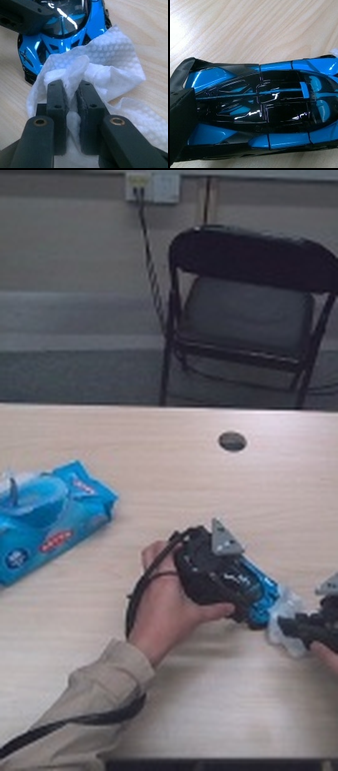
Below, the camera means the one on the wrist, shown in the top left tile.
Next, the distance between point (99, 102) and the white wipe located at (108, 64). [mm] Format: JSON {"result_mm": 34}
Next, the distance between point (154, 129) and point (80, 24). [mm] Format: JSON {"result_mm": 81}
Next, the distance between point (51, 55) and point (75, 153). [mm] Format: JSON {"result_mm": 55}
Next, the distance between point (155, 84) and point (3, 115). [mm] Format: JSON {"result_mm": 110}
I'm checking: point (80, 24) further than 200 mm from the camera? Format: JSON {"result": false}
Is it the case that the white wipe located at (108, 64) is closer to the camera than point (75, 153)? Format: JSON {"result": false}
